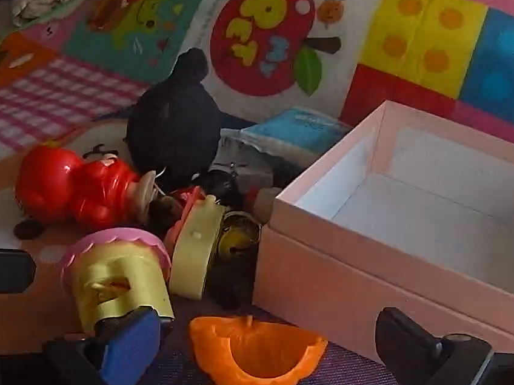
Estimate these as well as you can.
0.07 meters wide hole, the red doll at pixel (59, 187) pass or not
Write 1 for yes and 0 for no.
1
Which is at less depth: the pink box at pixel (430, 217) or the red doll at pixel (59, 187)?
That would be the red doll.
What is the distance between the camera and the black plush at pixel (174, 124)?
Maybe 29.8 centimeters.
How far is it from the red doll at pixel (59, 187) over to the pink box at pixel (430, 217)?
About 26.3 centimeters.
